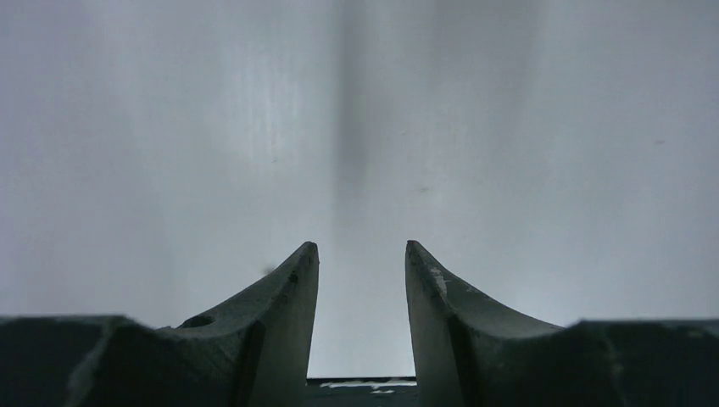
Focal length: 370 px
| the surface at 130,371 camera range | 36 mm |
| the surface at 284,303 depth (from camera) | 86 mm |
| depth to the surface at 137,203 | 205 mm |
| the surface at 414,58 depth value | 182 mm |
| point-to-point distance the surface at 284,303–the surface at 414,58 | 142 mm |
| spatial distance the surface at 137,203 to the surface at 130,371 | 200 mm |
